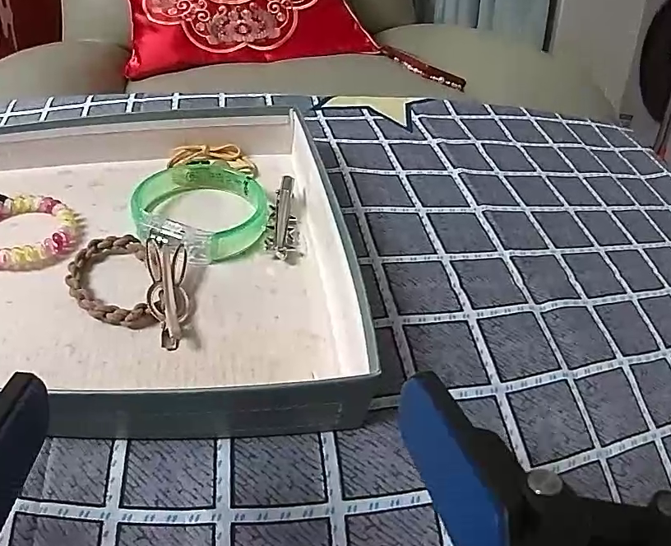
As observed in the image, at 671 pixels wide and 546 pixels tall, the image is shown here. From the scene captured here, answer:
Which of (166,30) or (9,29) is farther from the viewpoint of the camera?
(9,29)

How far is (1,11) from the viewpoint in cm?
83.9

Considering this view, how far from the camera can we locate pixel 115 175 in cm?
29.5

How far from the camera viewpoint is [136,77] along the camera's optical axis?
707 mm

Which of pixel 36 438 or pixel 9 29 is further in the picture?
pixel 9 29

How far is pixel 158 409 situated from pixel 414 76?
651 mm

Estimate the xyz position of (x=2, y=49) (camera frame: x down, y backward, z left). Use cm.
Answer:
(-50.4, -86.5, 71.8)

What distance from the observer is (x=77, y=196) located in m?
0.27

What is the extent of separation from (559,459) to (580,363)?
0.06 metres

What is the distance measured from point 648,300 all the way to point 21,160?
1.362 ft

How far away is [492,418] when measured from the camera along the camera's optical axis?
201 mm

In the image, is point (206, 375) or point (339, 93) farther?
point (339, 93)

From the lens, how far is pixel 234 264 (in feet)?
0.81

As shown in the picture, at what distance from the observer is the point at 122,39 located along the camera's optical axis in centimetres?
85.7

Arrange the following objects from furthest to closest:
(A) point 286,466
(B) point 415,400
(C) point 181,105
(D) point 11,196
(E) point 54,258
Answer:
(C) point 181,105 → (D) point 11,196 → (E) point 54,258 → (A) point 286,466 → (B) point 415,400

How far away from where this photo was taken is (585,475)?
181mm

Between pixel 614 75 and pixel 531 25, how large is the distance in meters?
0.27

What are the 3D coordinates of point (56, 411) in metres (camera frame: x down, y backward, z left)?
(0.050, -0.151, 0.094)

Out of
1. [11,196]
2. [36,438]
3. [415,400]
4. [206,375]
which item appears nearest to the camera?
[36,438]

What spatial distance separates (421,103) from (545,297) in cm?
23.1

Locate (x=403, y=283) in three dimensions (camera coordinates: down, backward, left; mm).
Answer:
(6, -254, -34)

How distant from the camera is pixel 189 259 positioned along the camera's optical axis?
24.2cm

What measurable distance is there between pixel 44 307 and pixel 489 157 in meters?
0.32
